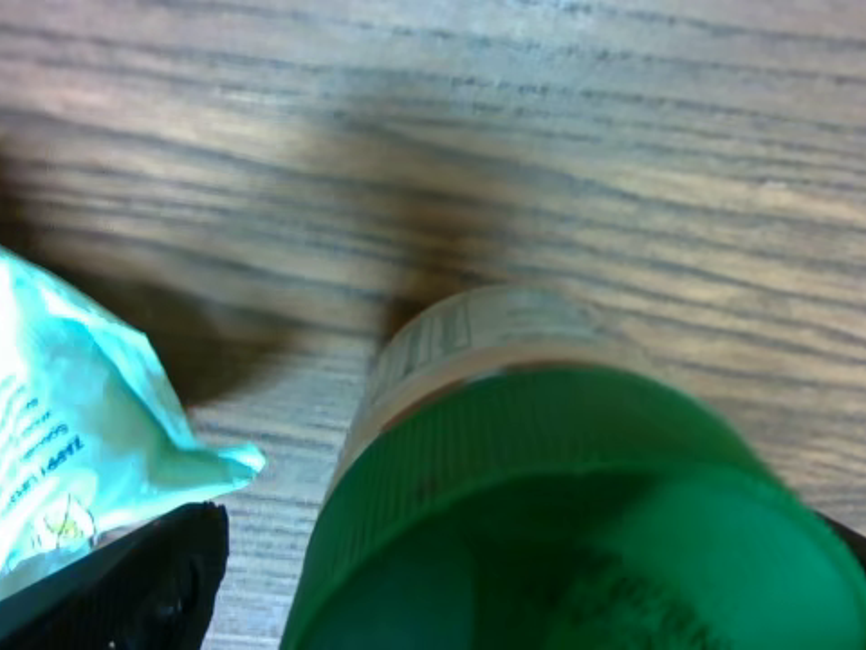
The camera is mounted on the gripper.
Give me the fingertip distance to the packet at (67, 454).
Roughly 7.3 cm.
